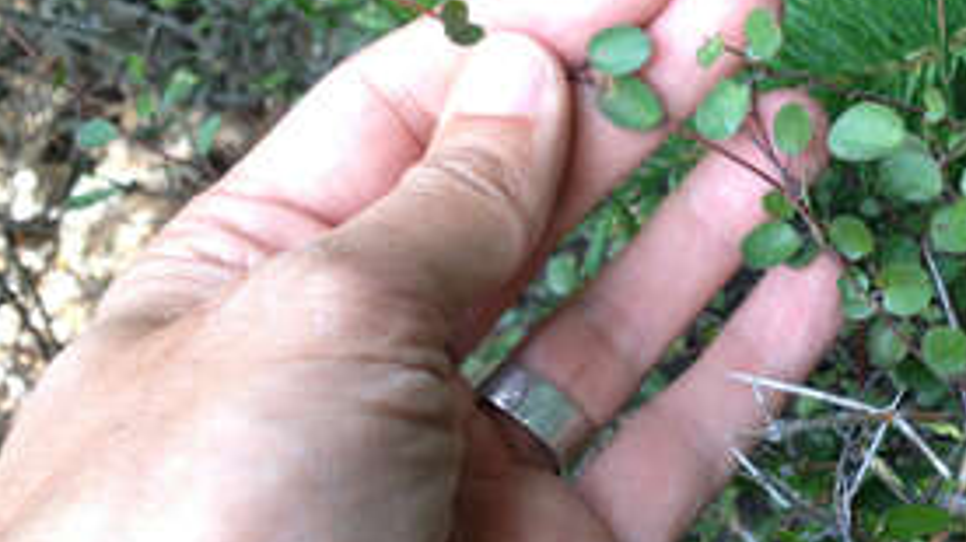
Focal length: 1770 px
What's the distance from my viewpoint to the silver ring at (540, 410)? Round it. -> 29 cm
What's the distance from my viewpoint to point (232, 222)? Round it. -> 29 cm
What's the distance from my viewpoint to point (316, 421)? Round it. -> 23 cm
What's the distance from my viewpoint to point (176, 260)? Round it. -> 28 cm
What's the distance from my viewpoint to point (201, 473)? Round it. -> 22 cm
